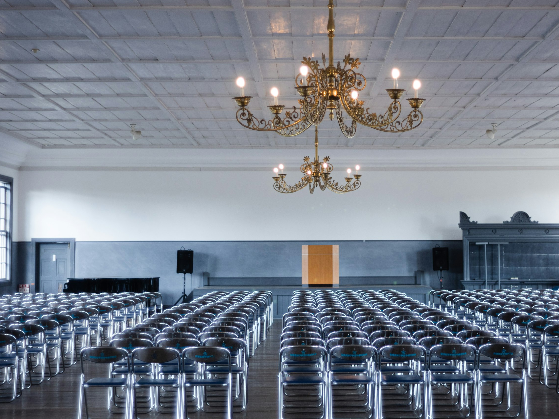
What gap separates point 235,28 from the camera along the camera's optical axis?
1055 centimetres

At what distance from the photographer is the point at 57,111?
1758 centimetres

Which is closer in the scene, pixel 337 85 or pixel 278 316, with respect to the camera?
pixel 337 85

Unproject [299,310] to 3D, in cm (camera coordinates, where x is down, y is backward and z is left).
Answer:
(185, -1239, -38)

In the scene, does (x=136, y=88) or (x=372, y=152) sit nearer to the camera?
(x=136, y=88)

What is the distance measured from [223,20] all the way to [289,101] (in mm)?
5954

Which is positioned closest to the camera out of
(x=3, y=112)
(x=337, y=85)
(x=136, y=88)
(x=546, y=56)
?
(x=337, y=85)

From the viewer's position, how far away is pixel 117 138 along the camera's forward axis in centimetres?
2186

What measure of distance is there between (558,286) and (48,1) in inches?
726

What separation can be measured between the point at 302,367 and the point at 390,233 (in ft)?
50.6

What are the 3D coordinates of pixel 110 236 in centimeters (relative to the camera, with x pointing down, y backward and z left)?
(94, -2424, 592)

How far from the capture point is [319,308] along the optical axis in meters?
13.0

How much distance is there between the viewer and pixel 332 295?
1733 centimetres

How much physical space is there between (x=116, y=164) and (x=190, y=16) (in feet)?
49.1

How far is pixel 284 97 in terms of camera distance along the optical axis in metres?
15.5

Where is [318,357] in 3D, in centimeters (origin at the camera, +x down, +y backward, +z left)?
(166, -757, -45)

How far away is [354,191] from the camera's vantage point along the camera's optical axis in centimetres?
2404

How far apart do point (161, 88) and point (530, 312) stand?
906cm

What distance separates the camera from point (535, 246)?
2263 cm

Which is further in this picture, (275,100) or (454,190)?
(454,190)

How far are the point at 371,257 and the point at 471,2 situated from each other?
1575 cm

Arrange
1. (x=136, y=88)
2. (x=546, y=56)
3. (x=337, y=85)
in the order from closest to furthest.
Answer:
(x=337, y=85) < (x=546, y=56) < (x=136, y=88)

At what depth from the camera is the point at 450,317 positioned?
10.6 m
